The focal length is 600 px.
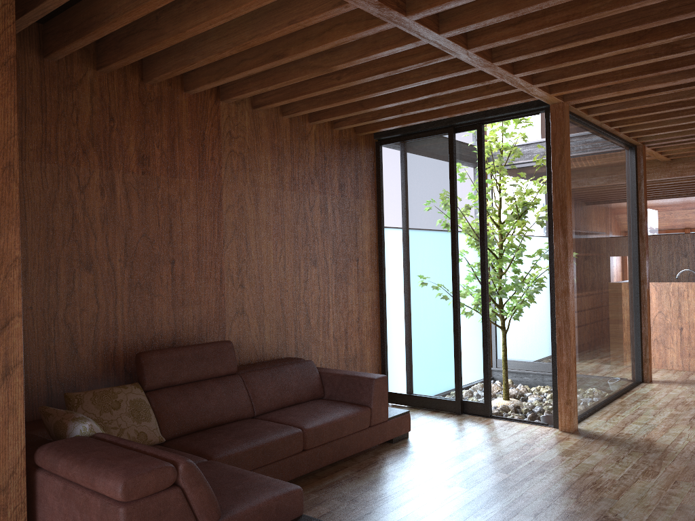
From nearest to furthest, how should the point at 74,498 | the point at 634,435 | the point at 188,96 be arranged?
1. the point at 74,498
2. the point at 188,96
3. the point at 634,435

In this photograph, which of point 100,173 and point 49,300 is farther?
point 100,173

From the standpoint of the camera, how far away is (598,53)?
3237mm

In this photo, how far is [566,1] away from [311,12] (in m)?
1.09

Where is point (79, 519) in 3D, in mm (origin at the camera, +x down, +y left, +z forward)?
(852, 928, 2006)

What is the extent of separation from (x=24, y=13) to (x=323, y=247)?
2.59 meters

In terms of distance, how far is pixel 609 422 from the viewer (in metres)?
4.41

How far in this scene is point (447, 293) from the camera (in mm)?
4812

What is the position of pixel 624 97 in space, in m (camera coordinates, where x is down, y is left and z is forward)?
(-1.15, -1.83, 4.14)

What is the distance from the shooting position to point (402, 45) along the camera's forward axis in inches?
119

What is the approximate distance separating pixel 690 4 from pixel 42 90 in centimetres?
313

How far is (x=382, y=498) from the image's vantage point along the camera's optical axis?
308 cm

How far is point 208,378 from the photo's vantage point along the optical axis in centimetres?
352

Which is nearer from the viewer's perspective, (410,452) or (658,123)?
(410,452)

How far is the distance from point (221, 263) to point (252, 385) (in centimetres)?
82

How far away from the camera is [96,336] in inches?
128

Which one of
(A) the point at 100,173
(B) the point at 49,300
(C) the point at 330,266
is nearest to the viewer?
(B) the point at 49,300

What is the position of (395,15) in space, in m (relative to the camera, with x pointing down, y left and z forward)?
(-1.10, -0.17, 2.65)

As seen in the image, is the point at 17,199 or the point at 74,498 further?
the point at 17,199

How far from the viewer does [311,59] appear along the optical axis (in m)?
3.42

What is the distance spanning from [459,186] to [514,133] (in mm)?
1086

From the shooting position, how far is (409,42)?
3.00 meters

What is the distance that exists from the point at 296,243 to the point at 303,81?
1.19 meters
